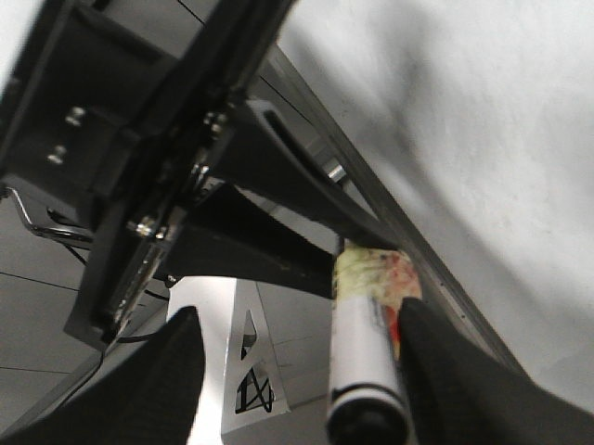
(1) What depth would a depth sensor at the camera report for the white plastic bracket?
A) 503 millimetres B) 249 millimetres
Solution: A)
